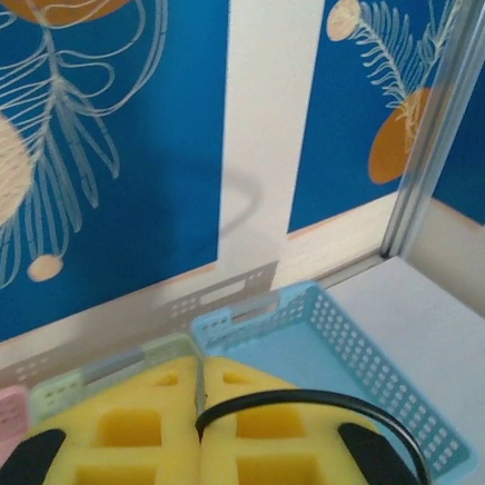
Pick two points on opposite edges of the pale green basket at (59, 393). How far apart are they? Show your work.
Actual size ≈ 20.8 cm
Edges: (29, 407), (194, 343)
Apparent size = √((194 − 29)² + (407 − 343)²) = 177 px
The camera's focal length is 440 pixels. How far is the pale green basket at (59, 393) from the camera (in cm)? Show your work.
Depth = focal length × actual size ÷ apparent size = 440 × 20.8 ÷ 177 = 51.7 cm
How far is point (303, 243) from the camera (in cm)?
70.9
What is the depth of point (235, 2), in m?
0.428
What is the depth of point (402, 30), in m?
0.564
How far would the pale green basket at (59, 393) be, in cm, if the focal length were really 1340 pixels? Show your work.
Depth = focal length × actual size ÷ apparent size = 1340 × 20.8 ÷ 177 = 157.5 cm
